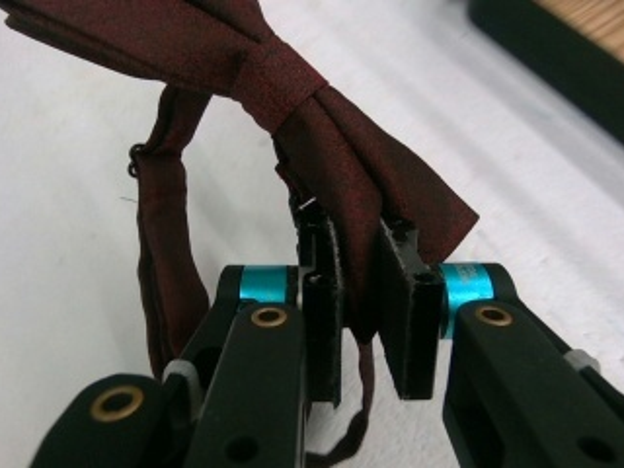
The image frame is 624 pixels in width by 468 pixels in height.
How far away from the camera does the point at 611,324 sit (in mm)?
154

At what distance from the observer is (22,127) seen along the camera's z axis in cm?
19.3

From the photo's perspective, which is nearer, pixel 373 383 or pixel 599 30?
pixel 373 383

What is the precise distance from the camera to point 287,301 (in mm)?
82

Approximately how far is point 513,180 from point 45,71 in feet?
0.744

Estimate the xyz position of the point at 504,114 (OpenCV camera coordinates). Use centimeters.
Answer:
(8.8, -5.5, 19.5)

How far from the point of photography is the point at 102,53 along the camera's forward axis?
0.086 m

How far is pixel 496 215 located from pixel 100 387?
158 mm

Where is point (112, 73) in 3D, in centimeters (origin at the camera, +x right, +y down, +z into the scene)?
(-9.8, -7.9, 20.6)

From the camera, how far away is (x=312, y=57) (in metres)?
0.210

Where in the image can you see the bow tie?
(326, 164)

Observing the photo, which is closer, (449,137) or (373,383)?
(373,383)

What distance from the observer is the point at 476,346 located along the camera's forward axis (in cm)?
6.3

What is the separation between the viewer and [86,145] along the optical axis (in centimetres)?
18.8

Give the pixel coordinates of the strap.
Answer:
[162, 256]

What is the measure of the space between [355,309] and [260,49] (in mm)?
60

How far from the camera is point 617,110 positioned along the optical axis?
17.9cm

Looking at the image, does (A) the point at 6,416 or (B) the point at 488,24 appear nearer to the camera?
(A) the point at 6,416

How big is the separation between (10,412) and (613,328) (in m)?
0.213
